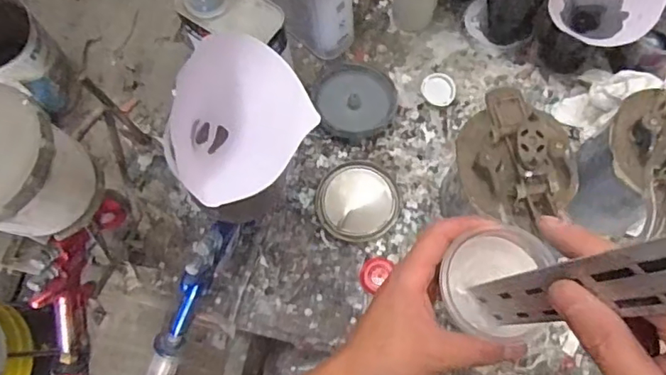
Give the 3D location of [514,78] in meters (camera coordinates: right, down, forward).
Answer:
(0.233, -0.140, 0.689)

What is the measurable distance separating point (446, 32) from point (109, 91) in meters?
0.459

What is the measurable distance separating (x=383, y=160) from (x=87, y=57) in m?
0.427

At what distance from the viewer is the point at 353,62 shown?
0.699 meters

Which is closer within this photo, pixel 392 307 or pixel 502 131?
pixel 392 307

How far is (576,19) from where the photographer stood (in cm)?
64.6

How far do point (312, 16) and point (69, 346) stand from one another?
45.3 centimetres

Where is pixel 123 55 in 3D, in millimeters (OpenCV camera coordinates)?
(-286, -180, 729)

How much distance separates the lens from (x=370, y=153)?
2.183ft

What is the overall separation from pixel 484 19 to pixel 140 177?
487 mm

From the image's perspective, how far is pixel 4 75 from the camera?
1.876 ft

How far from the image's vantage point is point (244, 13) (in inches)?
20.60

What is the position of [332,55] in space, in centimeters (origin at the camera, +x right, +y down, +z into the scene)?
(0.0, -17.1, 69.6)

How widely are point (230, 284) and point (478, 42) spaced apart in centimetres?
44.1

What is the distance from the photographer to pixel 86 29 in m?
0.742

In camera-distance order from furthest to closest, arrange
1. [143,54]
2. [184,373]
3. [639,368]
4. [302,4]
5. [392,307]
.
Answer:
[184,373], [143,54], [302,4], [392,307], [639,368]

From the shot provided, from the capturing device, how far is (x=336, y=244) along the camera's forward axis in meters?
0.627

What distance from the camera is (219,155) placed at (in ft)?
1.410

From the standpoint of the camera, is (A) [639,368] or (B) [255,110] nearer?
(A) [639,368]

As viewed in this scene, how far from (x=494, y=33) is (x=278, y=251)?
0.392 metres

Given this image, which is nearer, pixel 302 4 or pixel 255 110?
pixel 255 110

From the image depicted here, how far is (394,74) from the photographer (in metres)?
0.700

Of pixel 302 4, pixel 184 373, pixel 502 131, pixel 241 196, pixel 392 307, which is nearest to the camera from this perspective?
pixel 392 307
